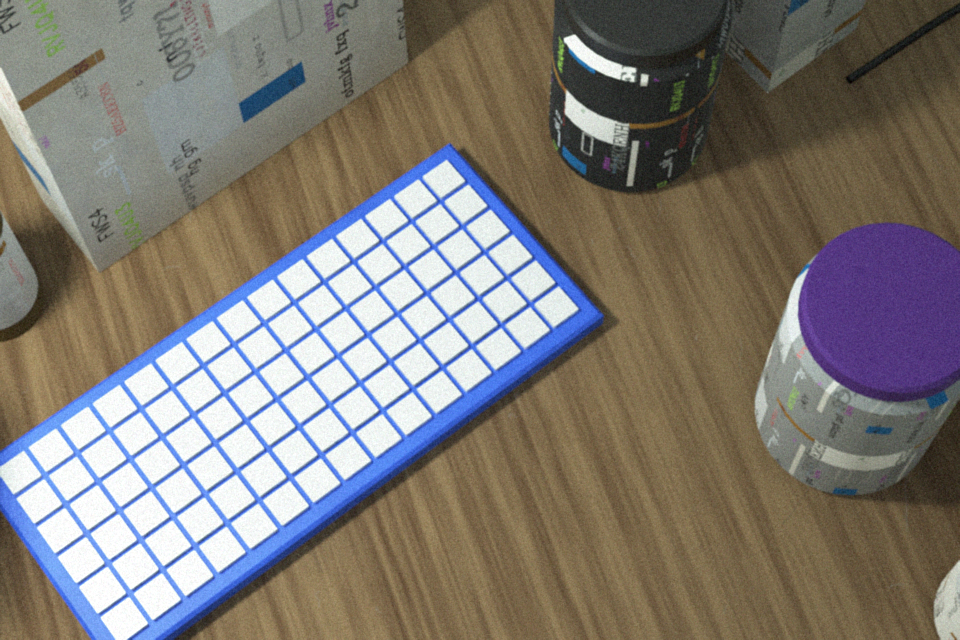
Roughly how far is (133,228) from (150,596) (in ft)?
0.649

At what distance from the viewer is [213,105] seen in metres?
0.895

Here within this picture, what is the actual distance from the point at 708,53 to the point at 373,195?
200 mm

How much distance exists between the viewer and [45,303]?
3.083 feet

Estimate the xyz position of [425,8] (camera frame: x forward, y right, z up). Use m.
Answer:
(1.012, -0.031, 0.177)

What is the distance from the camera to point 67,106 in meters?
0.813

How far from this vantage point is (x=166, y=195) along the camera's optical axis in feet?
3.056

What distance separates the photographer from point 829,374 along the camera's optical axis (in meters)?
0.783

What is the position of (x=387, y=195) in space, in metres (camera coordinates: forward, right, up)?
(0.948, -0.049, 0.066)

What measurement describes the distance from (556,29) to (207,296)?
23.3 cm

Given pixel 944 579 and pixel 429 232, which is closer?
pixel 944 579

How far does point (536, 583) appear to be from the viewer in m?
0.876

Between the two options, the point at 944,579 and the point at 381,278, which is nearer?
the point at 944,579

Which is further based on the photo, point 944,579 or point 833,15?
point 833,15

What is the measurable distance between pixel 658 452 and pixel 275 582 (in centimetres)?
20.2

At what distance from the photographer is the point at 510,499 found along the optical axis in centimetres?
89.3

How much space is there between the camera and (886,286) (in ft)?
2.583
